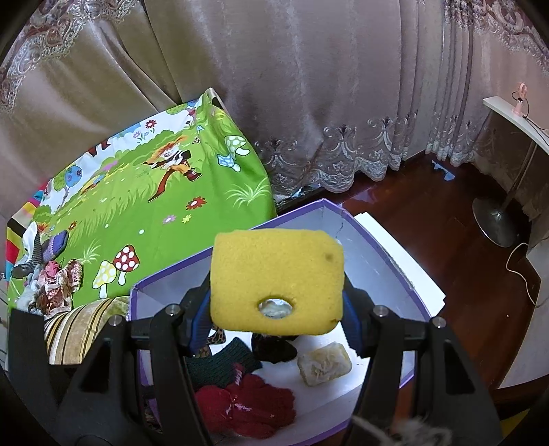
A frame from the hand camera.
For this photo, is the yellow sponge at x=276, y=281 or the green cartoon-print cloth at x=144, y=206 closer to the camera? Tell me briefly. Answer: the yellow sponge
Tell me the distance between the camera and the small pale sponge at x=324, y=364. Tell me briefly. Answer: Estimated at 21.1 cm.
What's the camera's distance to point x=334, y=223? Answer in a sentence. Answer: The depth is 29.0 cm.
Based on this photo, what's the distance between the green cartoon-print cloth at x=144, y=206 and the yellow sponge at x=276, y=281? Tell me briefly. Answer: approx 35.4 cm
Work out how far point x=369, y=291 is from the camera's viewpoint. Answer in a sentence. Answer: Its depth is about 26.6 cm.
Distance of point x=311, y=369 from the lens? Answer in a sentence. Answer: The depth is 20.9 cm.
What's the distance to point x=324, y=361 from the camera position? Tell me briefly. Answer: About 21.4 cm.
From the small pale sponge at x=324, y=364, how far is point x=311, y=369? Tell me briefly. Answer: About 1.9 cm, straight-line.
